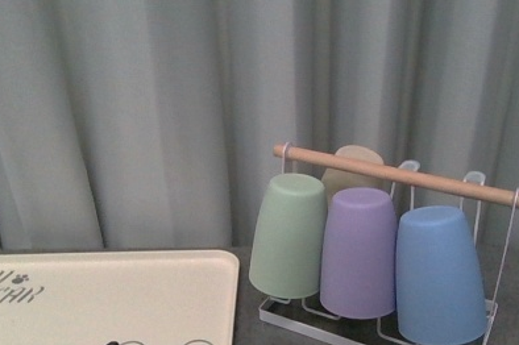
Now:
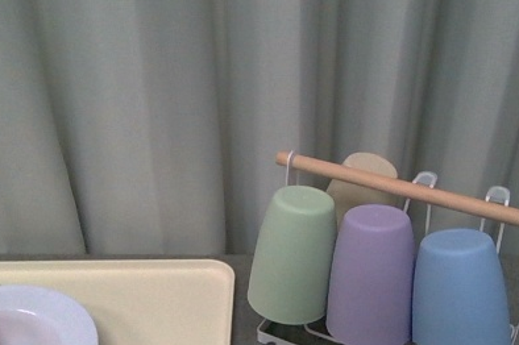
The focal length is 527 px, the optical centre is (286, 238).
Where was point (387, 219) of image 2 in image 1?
[370, 198]
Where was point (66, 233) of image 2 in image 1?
[85, 228]
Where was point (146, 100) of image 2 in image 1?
[157, 103]
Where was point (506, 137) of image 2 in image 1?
[489, 131]
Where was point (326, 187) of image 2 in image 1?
[320, 177]
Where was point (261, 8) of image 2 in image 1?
[259, 18]
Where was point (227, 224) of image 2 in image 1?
[233, 218]
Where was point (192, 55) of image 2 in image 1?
[198, 62]
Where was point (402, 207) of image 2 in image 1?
[388, 190]
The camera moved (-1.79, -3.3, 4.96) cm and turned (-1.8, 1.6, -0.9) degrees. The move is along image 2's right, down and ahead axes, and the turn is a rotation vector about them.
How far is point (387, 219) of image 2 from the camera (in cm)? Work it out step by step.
In image 1: (370, 198)
Lens distortion: small
Corrected for the turn = (370, 198) rotated by (1.8, -1.6, 0.9) degrees = (356, 183)
Parallax in y = 183 - 219 = -36 px
Pixels from centre = 183 - 238 = -55 px
Depth = (focal length × move down - pixels from centre × move ahead) / parallax = (527 × (-3.3) - (-55) × 4.96) / (-36) = (-1739.1 - (-272.8)) / (-36) = -1466.3 / (-36) = 40.7 cm
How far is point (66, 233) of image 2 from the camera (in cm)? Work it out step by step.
In image 1: (85, 228)
Lens distortion: small
Corrected for the turn = (85, 228) rotated by (1.8, -1.6, 0.9) degrees = (68, 208)
Parallax in y = 208 - 233 = -25 px
Pixels from centre = 208 - 238 = -30 px
Depth = (focal length × move down - pixels from centre × move ahead) / parallax = (527 × (-3.3) - (-30) × 4.96) / (-25) = (-1739.1 - (-148.8)) / (-25) = -1590.3 / (-25) = 63.6 cm
